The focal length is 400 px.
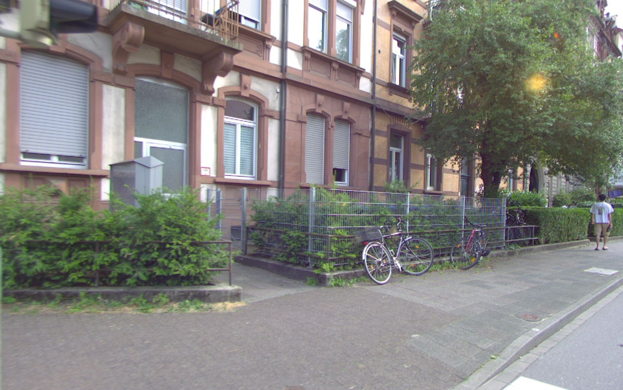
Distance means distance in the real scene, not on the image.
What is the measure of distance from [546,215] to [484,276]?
5813mm

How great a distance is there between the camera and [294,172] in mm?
11330

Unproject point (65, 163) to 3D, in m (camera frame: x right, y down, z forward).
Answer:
(-4.78, -0.58, 7.97)

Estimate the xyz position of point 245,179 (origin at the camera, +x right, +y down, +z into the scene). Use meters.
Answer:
(-1.68, -0.38, 10.33)

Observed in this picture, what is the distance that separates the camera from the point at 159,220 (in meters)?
5.24

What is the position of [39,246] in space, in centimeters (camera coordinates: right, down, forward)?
(-343, 63, 514)

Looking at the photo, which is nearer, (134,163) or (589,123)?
(134,163)

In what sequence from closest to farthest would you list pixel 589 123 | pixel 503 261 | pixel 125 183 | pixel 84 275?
pixel 84 275
pixel 125 183
pixel 503 261
pixel 589 123

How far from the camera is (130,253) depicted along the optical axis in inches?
204

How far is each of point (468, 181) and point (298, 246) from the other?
14760 mm

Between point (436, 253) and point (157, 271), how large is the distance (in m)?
5.99

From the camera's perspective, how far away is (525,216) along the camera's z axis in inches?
538

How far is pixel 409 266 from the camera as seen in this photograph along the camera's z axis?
24.5 feet

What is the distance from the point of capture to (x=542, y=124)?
955cm

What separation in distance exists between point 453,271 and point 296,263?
3144mm

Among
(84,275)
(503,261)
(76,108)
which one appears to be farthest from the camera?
(503,261)

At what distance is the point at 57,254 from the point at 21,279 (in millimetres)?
554

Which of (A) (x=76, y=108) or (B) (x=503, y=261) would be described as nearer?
(A) (x=76, y=108)

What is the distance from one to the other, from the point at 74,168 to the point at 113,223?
3467 mm

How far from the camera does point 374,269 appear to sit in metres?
6.94

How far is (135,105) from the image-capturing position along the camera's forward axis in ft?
28.8

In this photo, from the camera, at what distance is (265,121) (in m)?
10.8

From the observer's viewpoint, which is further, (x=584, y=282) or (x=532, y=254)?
(x=532, y=254)
